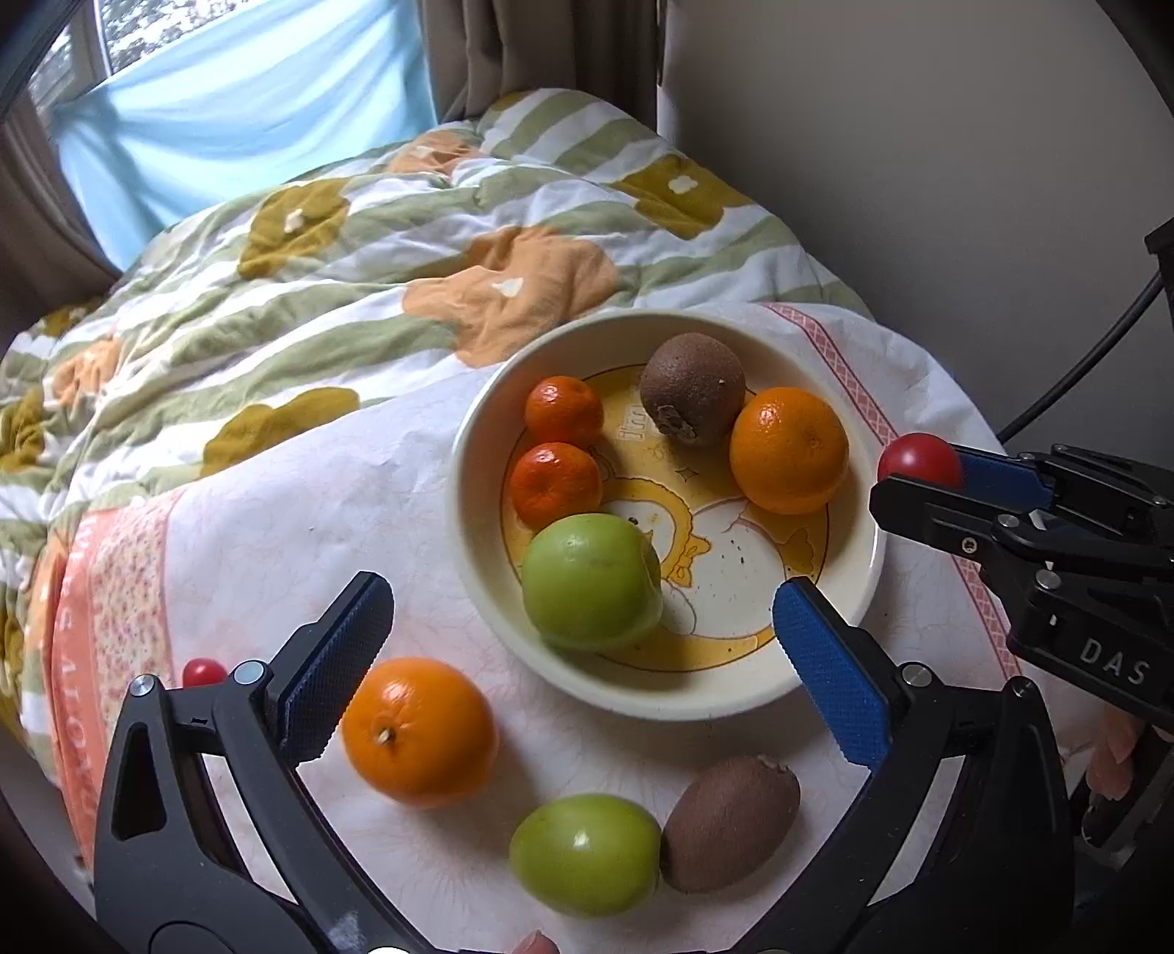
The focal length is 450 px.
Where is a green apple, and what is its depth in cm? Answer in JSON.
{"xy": [591, 583], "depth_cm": 14.4}
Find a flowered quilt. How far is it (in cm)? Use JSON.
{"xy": [330, 279], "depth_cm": 57.2}
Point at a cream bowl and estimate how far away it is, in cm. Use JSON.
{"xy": [869, 579], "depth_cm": 15.9}
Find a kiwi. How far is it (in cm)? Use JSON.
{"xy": [729, 821], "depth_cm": 11.2}
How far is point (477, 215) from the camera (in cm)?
60.8
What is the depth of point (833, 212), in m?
0.70
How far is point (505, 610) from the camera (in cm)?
16.0
